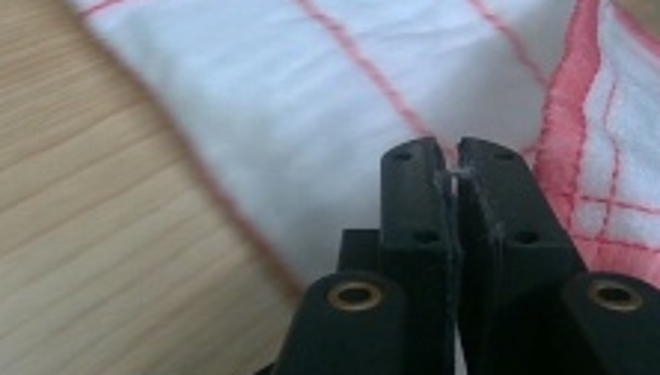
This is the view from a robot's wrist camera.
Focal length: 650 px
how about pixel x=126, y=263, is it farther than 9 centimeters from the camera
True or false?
true
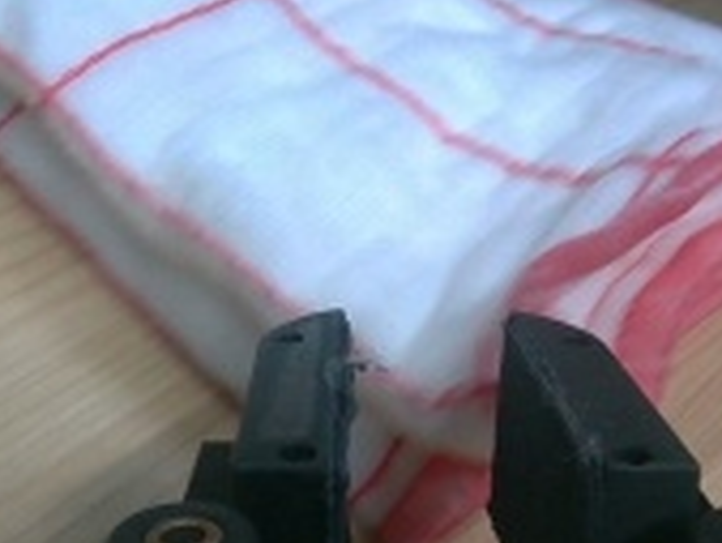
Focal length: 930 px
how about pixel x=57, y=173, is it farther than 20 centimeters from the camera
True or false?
false
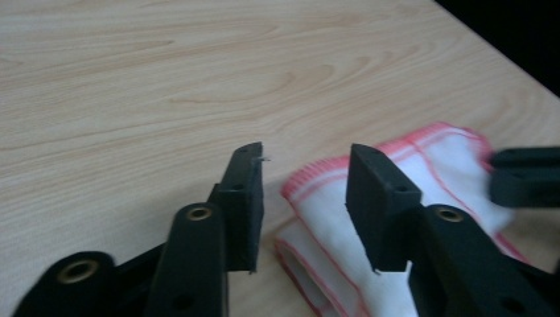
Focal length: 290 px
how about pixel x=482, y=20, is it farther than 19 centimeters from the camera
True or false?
true
